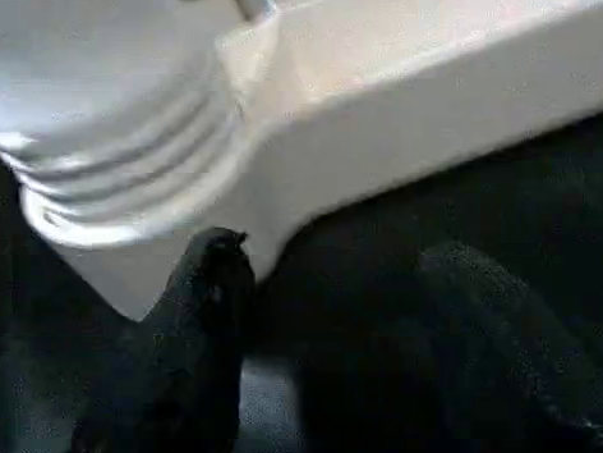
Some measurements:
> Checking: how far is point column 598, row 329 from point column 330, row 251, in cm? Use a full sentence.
Point column 330, row 251 lies at a distance from point column 598, row 329 of about 7.7 centimeters.
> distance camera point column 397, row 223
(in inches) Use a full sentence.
The distance between the lens and point column 397, row 223 is 6.5 inches.
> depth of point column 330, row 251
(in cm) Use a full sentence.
The range from the camera to point column 330, row 251 is 16.4 centimeters.
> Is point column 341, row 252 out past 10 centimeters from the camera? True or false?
True
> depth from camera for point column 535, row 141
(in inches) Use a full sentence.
Point column 535, row 141 lies at roughly 7.0 inches from the camera.
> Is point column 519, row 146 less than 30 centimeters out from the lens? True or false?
True
